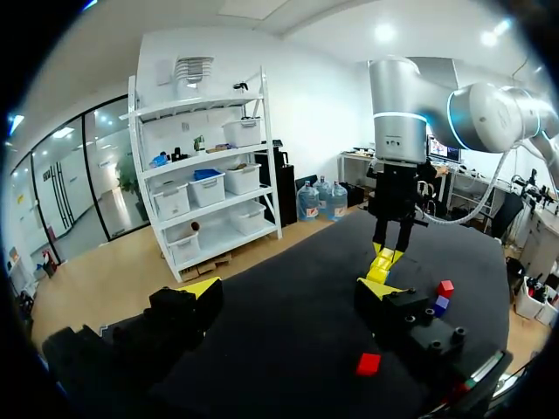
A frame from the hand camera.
> Is the point at [158, 115] less than 2 m out from the lens? (yes/no)
Yes
> Is the point at [276, 319] less than 0.15 m out from the lens? (yes/no)
No
> Is the point at [166, 233] less than 0.6 m out from the lens? (yes/no)
No
> Is the point at [369, 103] less than 1.3 m out from the lens? (yes/no)
No
> Is the point at [336, 304] less than 0.2 m out from the lens? (yes/no)
No
